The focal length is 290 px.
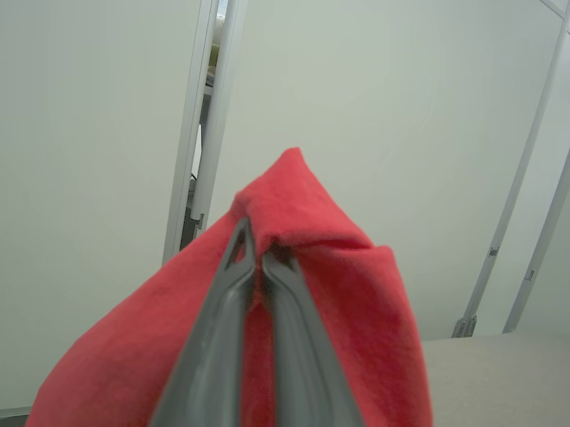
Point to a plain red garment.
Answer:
(299,202)

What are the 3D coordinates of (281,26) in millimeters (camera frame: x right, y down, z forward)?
(-8, -359, 551)

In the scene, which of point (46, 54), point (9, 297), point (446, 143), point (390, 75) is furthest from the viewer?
point (446, 143)

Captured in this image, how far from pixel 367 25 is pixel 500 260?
98.2 centimetres

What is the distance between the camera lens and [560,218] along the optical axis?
3.188 ft

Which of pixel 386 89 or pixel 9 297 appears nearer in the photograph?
pixel 9 297

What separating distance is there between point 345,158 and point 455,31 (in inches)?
17.28

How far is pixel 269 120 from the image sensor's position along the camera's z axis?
59.6cm

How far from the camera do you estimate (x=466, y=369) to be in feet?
1.57

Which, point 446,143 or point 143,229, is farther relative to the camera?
point 446,143

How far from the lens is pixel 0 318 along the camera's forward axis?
45.7 centimetres

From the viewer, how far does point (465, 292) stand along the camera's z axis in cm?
116.5

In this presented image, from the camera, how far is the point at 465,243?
3.484ft

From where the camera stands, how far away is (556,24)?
37.19 inches

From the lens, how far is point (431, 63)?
0.75 meters

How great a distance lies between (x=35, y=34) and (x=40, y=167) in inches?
7.83

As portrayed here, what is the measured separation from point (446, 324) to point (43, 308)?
1293 mm

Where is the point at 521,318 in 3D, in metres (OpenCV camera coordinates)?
(0.817, 0.364, 1.044)
